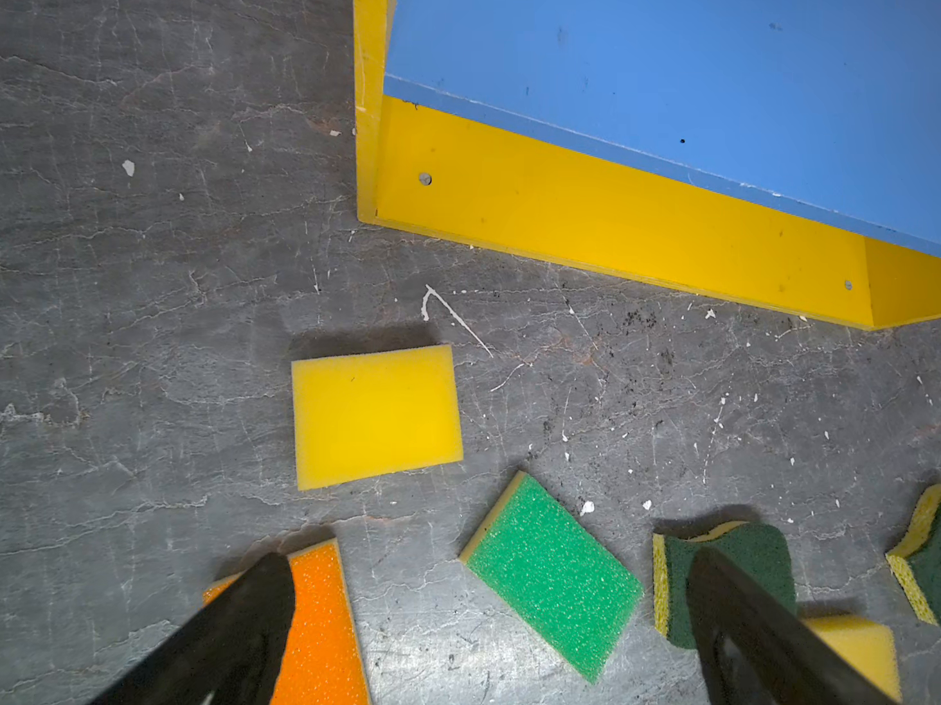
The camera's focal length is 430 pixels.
[request] Should the gripper head left in the camera's view if it wants to get sideways closer to the orange sponge at pixel column 320, row 700?
[reply] Yes
[request] If I want to set a napkin beside the yellow sponge at pixel column 375, row 406 on the side facing the bright green sponge at pixel column 529, row 553, which side of the yellow sponge at pixel column 375, row 406 is that in the image, left or right?
[reply] Right
[request] Rotate this picture by 180°. Which side is the yellow sponge at pixel column 375, row 406 on relative to the bright green sponge at pixel column 529, row 553, right or left?
[reply] Right
[request] Cropping slivers off the image's upper edge, which object is lost sooner, the orange sponge at pixel column 320, row 700 or the bright green sponge at pixel column 529, row 553?
[reply] The bright green sponge
